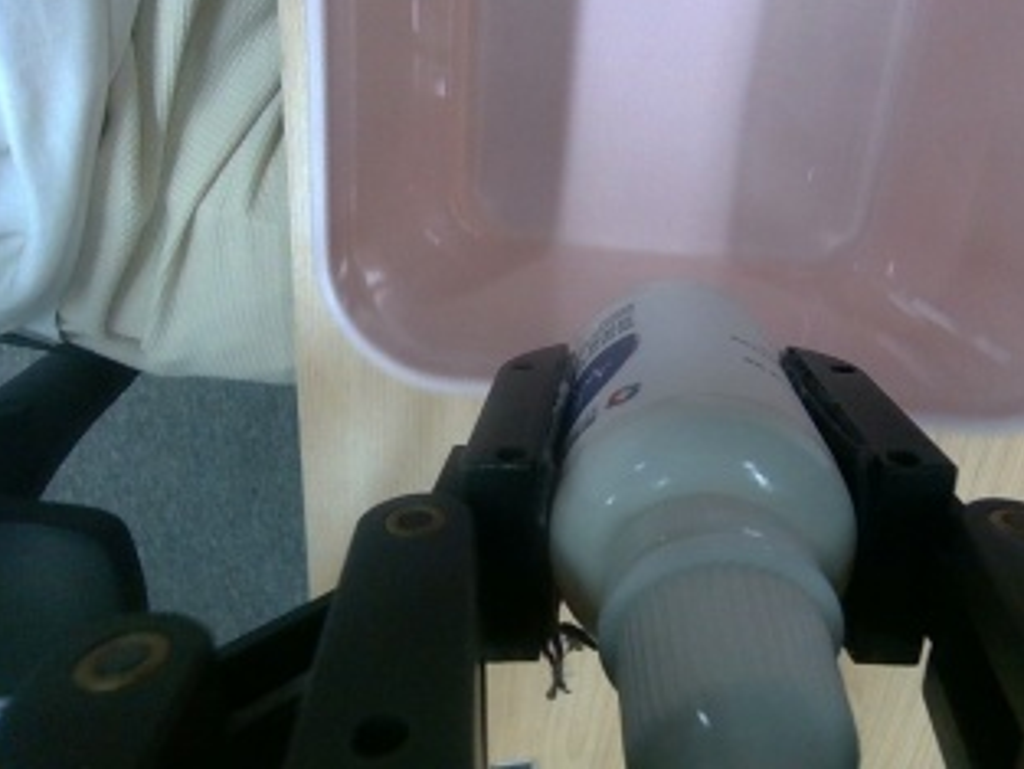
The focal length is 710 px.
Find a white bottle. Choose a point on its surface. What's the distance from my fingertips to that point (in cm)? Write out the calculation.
Where the fingertips would meet: at (660, 417), depth ≈ 11.2 cm
White bottle: at (705, 521), depth ≈ 6.6 cm
Forward = object depth − fingertip depth = 6.6 − 11.2 = -4.6 cm
Right of the fingertips ≈ 0.1 cm
Down from the fingertips ≈ 0.7 cm
Distance = √(forward² + right² + down²) = √((-4.6)² + 0.1² + 0.7²) = 4.7 cm
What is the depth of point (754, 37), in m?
0.227
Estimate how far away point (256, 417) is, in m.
0.927
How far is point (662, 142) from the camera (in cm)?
23.8
